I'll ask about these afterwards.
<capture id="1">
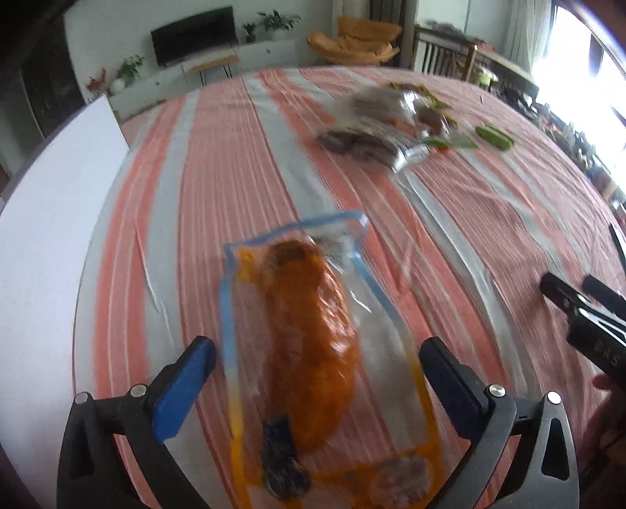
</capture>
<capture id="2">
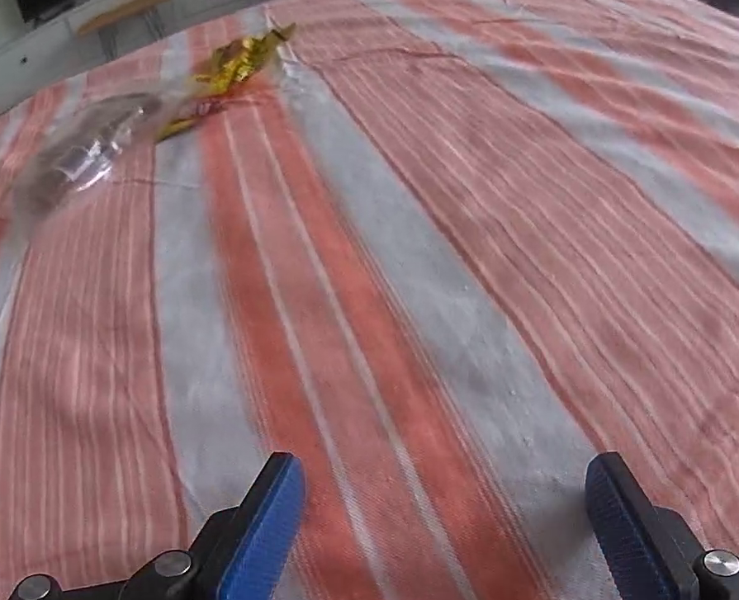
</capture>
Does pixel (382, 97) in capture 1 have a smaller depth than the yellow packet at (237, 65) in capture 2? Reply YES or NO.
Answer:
YES
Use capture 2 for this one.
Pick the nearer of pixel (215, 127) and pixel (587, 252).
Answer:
Pixel (587, 252)
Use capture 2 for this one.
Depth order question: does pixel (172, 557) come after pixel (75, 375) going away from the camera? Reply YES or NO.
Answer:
NO
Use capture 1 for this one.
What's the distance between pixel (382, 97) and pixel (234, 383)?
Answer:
29cm
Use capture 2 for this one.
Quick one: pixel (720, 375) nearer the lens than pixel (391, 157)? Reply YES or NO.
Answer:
YES
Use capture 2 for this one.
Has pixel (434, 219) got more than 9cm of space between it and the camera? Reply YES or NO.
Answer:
YES
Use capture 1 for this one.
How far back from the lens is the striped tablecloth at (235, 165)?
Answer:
18cm
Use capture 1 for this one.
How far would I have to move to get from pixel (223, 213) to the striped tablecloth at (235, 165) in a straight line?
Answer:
6cm
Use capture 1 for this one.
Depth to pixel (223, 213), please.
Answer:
15cm
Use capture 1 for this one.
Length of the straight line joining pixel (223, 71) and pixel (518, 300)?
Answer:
270cm
